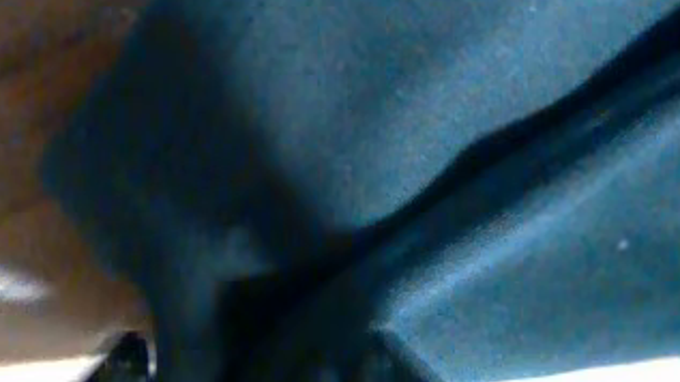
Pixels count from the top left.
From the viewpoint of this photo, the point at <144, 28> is 8cm away.
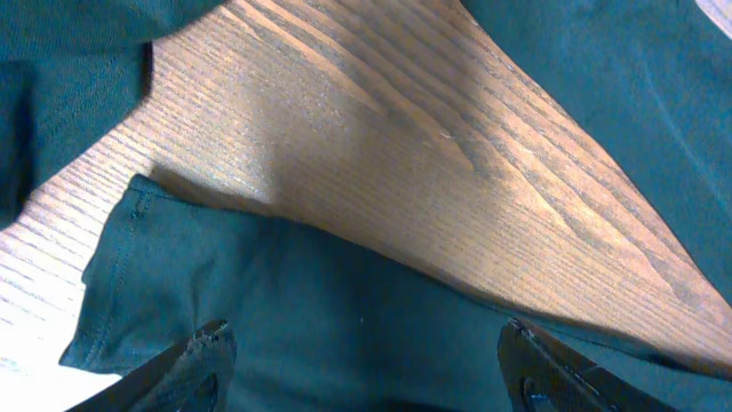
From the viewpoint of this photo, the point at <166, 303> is 17cm away.
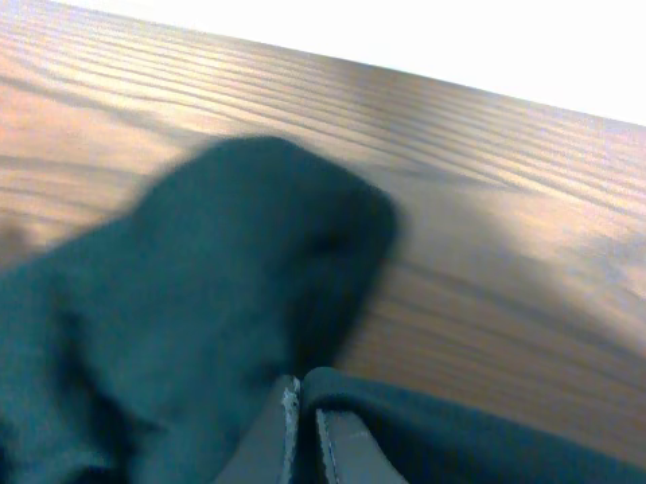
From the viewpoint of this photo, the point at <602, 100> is 27cm away.
